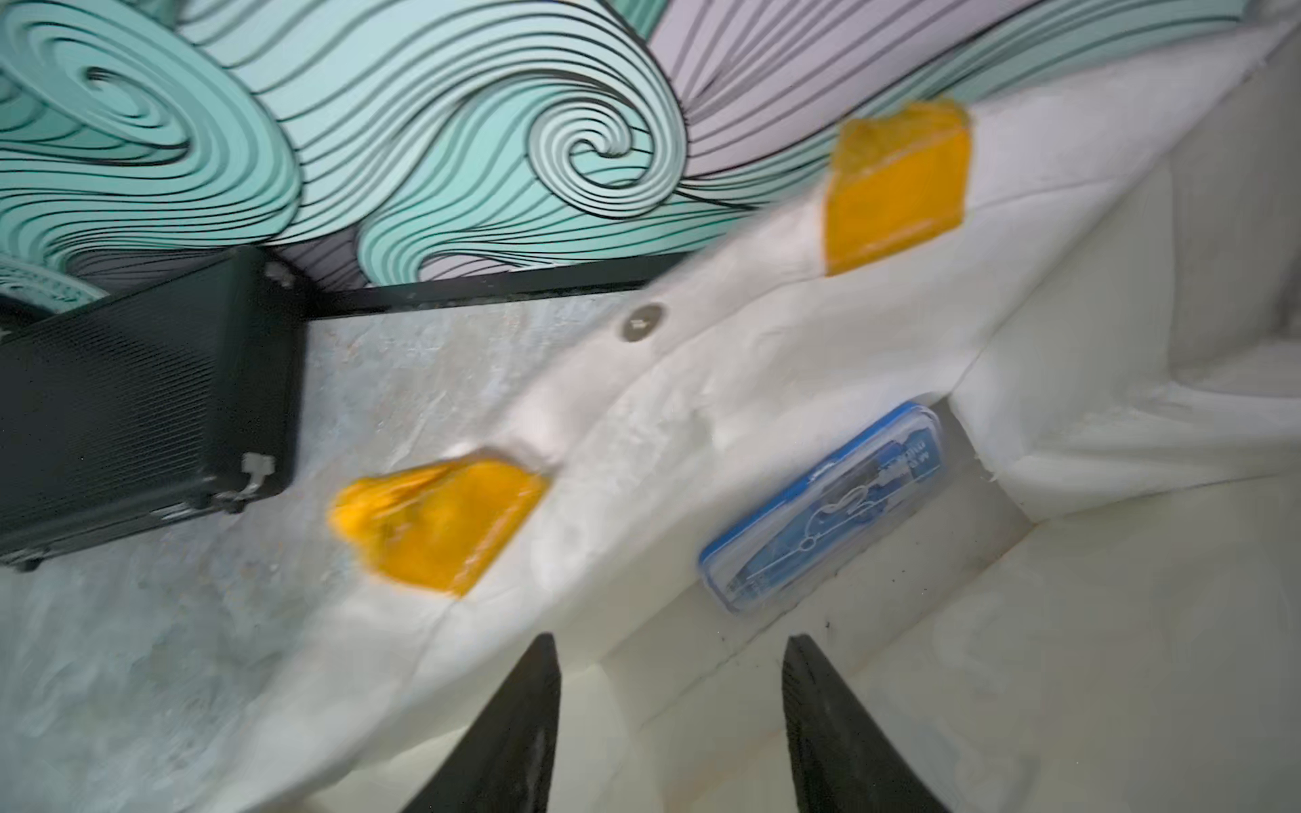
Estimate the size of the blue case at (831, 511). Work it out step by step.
Actual size ≈ 15.1 cm
Edges: (718, 596), (940, 432)
Apparent size = √((940 - 718)² + (596 - 432)²) = 276 px
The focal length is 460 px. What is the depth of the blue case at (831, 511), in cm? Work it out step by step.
Depth = focal length · actual size / apparent size = 460 · 15.1 / 276 = 25.2 cm
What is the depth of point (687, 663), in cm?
27.3
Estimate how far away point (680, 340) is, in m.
0.13
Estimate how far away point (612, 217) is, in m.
0.36
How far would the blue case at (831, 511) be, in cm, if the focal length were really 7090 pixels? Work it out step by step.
Depth = focal length · actual size / apparent size = 7090 · 15.1 / 276 = 387.9 cm
